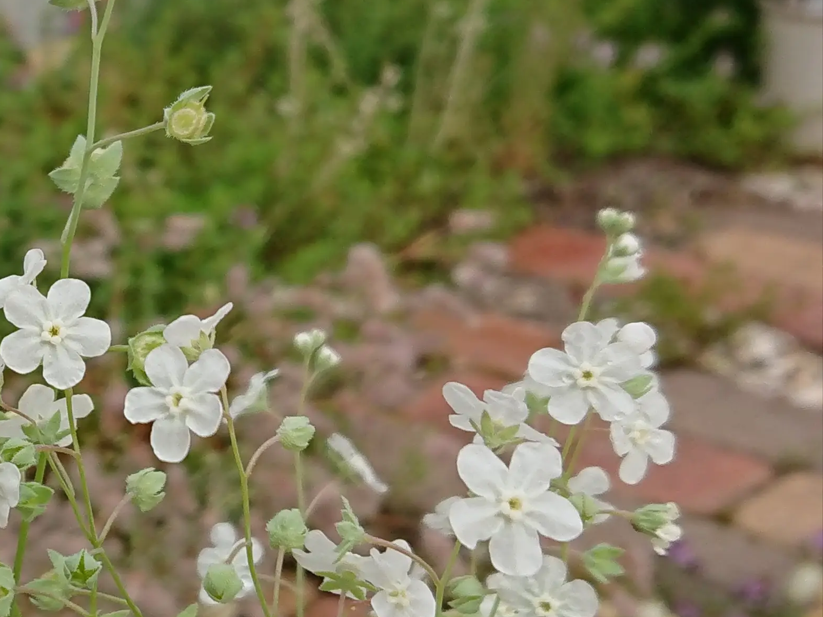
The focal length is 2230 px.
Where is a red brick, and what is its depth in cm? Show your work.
Location: (686, 476)
Edges: (583, 461), (766, 481)
Apparent size = √((766 - 583)² + (481 - 461)²) = 184 px
Actual size ≈ 17.0 cm
Depth = focal length · actual size / apparent size = 2230 · 17.0 / 184 = 206.0 cm
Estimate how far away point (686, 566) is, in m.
1.870
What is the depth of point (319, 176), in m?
2.240
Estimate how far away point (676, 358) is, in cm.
229.8
